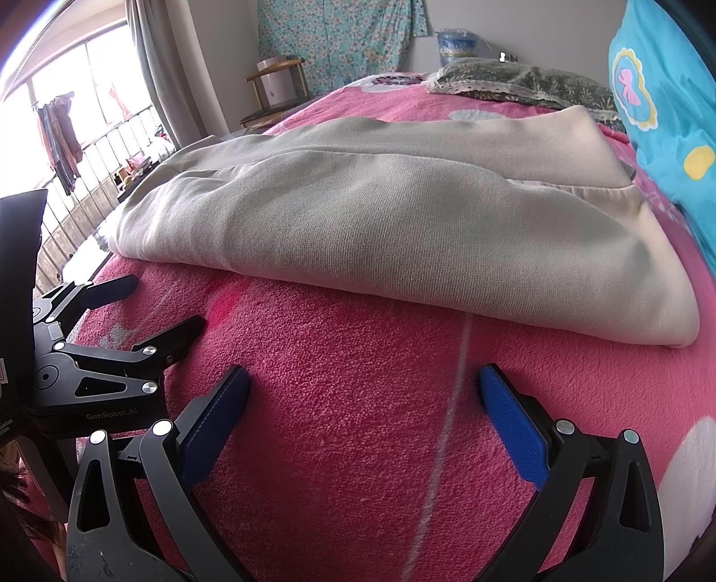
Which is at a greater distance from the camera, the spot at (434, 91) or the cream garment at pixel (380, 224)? The spot at (434, 91)
